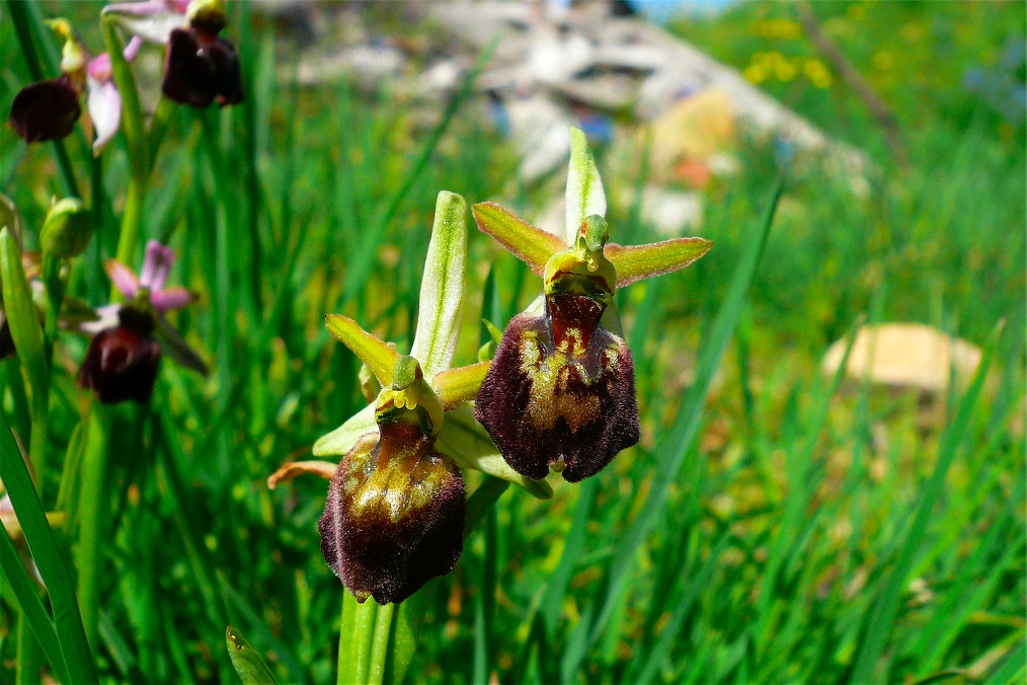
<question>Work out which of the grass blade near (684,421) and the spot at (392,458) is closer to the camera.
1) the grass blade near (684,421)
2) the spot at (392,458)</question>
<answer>2</answer>
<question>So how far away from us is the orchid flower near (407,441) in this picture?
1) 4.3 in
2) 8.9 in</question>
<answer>1</answer>
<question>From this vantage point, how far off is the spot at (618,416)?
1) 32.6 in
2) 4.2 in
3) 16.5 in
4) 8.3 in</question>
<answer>2</answer>
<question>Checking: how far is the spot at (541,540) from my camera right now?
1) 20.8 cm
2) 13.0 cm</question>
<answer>1</answer>
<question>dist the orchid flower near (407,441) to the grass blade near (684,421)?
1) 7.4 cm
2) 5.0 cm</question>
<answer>2</answer>
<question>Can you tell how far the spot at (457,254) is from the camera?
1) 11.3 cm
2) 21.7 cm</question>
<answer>1</answer>
